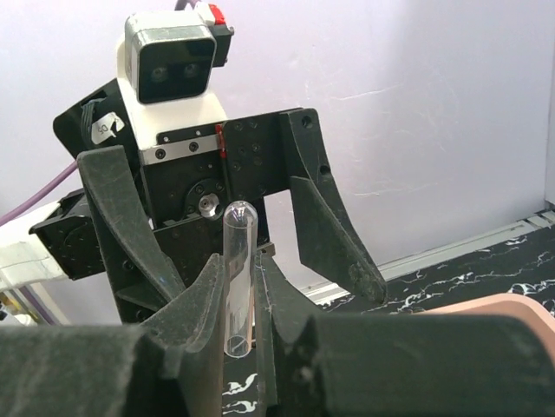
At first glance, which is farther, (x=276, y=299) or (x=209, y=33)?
(x=209, y=33)

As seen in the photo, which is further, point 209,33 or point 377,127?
point 377,127

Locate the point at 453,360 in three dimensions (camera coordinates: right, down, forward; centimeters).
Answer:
(1.5, 1.3, 3.3)

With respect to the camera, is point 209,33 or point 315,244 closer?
point 209,33

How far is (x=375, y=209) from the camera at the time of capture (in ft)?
2.499

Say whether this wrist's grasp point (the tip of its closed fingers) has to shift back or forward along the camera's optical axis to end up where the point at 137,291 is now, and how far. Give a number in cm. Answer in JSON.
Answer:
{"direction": "forward", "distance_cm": 4.0}

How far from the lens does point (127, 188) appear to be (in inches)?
6.94

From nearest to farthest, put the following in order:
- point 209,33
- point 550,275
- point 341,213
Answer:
point 209,33 → point 341,213 → point 550,275

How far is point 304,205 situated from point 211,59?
0.098 meters

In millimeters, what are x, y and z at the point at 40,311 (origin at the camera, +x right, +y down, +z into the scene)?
(-463, 201, 692)

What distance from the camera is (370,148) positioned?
0.698m

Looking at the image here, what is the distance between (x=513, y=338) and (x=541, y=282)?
719 mm

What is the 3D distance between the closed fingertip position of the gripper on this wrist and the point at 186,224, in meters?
0.072

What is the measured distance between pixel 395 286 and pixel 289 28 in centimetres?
47.7

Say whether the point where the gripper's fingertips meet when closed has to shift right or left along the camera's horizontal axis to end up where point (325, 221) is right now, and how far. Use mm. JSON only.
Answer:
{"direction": "right", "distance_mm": 47}

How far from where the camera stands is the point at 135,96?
0.663 ft

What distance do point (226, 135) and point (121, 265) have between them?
9.2cm

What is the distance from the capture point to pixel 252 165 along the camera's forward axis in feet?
0.750

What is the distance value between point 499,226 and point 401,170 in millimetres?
278

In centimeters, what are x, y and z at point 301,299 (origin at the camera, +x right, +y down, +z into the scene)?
(0.6, 2.3, 9.5)

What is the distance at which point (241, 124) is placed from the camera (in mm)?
220

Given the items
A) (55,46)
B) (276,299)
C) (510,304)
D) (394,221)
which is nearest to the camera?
(276,299)

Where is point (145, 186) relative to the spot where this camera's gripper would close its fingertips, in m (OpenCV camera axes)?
(-0.055, -0.032, 0.060)

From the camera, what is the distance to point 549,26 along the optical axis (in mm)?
649

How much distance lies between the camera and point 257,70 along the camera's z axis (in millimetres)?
604

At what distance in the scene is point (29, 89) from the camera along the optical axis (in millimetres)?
561

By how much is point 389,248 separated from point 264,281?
29.28 inches
